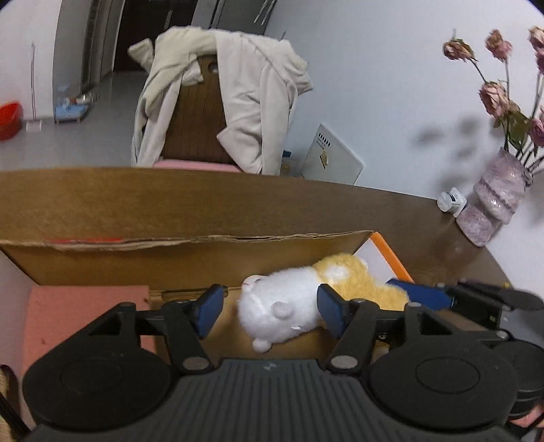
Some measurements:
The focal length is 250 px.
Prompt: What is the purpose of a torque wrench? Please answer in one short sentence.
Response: A torque wrench is used to tighten a fastener to a specified torque.

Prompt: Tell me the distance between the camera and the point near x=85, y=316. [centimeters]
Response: approx. 12.6 centimeters

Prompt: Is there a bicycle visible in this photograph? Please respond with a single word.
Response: No

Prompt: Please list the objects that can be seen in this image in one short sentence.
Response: The image shows a black gripper, a soft white and yellow object, brown compartments, a cream cloth draped over a chair, a wall outlet, and dried flowers in a vase.

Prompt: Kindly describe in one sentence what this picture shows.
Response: A black gripper is positioned over a brown compartment holding a soft white and yellow object, with a cloth-draped chair and a vase of dried flowers in the background.

